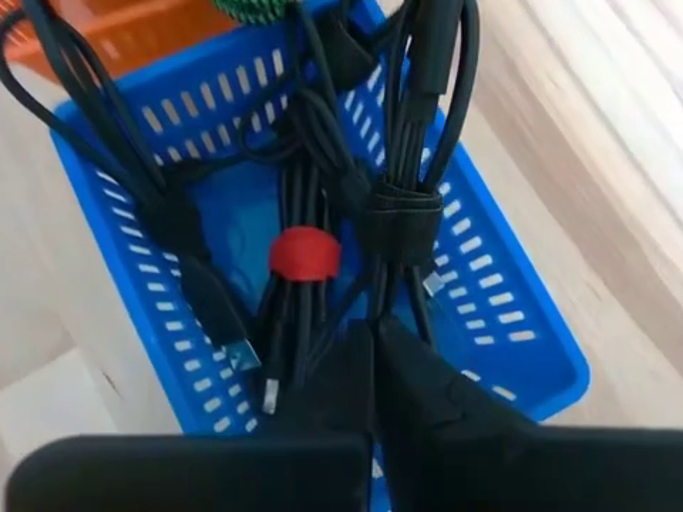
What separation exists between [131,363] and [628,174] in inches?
9.23

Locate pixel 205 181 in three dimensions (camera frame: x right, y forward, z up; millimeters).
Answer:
(-58, 194, 32)

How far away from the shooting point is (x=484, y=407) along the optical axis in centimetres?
6.5

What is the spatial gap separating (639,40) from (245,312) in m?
0.23

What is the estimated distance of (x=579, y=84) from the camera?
222mm

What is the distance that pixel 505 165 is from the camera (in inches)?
8.34

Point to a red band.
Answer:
(306,255)

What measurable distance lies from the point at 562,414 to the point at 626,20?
0.19 m

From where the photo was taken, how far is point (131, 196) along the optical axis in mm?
152

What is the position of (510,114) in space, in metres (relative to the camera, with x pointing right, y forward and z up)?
(0.078, 0.216, 0.066)

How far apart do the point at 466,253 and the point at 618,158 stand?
107 millimetres

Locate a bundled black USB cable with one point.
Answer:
(404, 214)

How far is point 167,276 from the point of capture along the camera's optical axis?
15.6 centimetres

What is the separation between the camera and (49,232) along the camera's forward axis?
190 millimetres

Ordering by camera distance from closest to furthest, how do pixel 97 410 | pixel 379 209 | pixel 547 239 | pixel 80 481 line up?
1. pixel 80 481
2. pixel 379 209
3. pixel 97 410
4. pixel 547 239

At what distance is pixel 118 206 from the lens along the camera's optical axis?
0.15 metres

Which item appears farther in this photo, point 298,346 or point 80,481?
point 298,346

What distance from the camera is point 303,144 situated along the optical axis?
0.17m

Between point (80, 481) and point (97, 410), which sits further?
point (97, 410)
